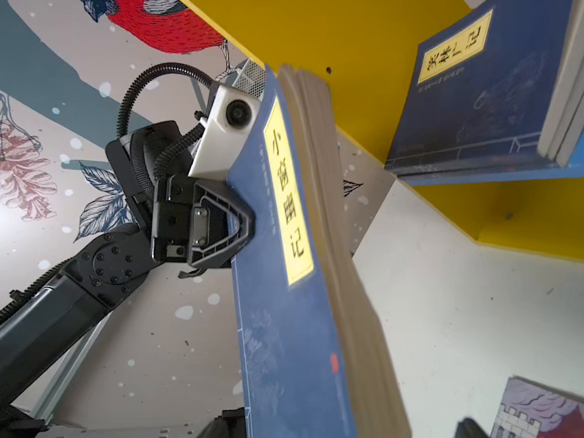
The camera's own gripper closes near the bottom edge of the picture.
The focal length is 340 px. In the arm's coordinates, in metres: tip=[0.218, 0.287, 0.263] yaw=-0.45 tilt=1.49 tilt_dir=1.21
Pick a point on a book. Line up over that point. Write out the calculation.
Book: at (328, 355)
Going straight down, the gripper lands: below the image
Gap right in the image ≈ -0.020 m
Gap up in the image ≈ 0.045 m
Image right, in the arm's axes = (cos(yaw), sin(yaw)) = (cos(-0.45), sin(-0.45)) = (0.900, -0.435)
Image up, in the arm's axes = (-sin(yaw), cos(yaw)) = (0.435, 0.900)
Move = gap right × image right + gap up × image up = -0.020 × (0.900, -0.435) + 0.045 × (0.435, 0.900) = (0.002, 0.049) m
Goal = tip + move = (0.218, 0.287) + (0.002, 0.049) = (0.220, 0.336) m
Length of the move = √(0.002² + 0.049²) = 0.049 m
Lined up already (within 0.02 m)? 0.049 ≥ 0.02, so no
